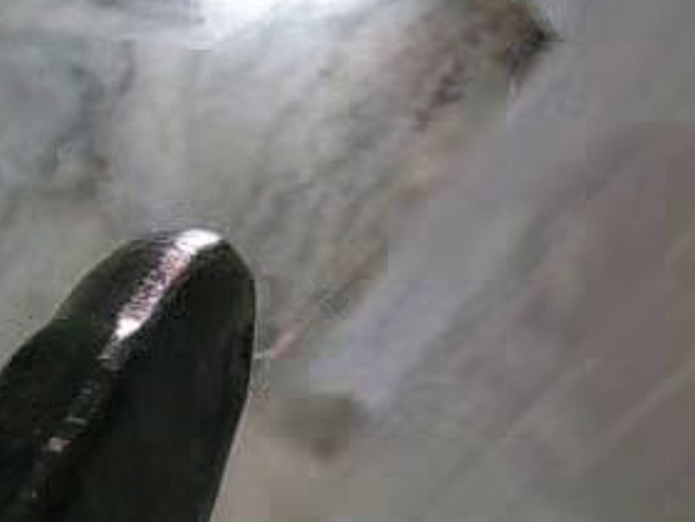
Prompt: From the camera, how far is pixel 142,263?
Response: 93mm from the camera.

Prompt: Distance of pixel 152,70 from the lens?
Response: I'd estimate 1128mm.

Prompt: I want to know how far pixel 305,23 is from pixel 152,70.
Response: Around 209mm.

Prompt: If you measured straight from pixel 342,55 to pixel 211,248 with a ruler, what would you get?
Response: They're about 1144mm apart.

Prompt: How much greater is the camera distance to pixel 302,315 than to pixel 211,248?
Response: 868mm farther.

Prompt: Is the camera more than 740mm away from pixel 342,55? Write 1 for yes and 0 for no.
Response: 1

